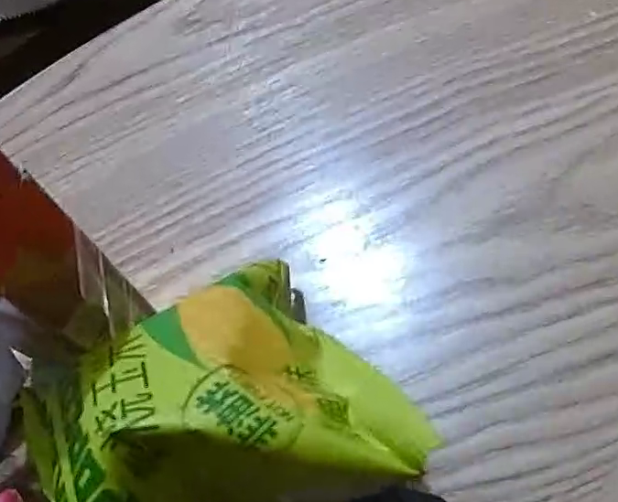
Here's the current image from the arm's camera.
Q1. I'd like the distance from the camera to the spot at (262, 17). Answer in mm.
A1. approx. 234 mm

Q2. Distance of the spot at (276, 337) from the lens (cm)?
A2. approx. 11.2 cm

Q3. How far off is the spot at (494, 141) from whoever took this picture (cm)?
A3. approx. 16.2 cm

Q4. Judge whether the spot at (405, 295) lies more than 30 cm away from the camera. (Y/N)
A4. N

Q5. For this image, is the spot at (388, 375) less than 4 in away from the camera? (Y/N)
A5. N

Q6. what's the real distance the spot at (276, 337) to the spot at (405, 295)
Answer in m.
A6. approx. 0.046 m

